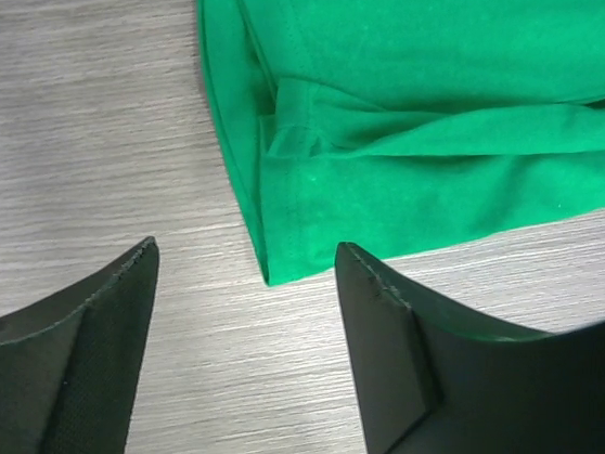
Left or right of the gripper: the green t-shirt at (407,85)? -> Relative to my fingers, the green t-shirt is on my right.
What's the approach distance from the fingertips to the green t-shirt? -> Looking down the gripper's axis, the fingertips are behind the green t-shirt by 9 cm.
